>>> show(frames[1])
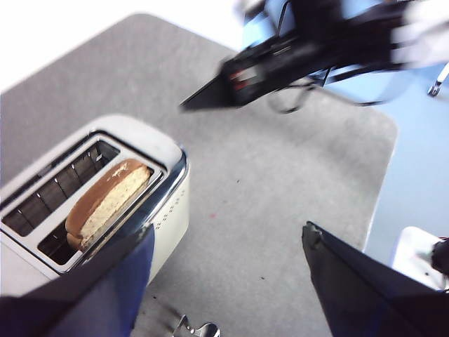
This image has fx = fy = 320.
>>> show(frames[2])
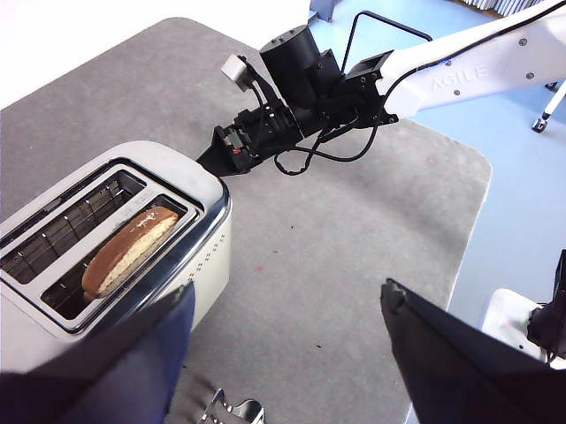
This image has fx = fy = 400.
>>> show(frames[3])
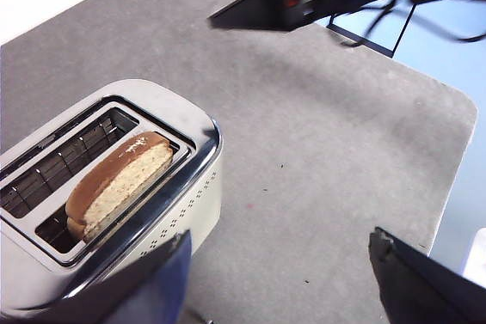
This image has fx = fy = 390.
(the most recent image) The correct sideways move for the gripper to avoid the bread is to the right.
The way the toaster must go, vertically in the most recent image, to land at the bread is up.
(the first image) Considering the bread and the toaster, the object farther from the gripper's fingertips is the toaster.
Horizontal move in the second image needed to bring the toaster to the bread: right.
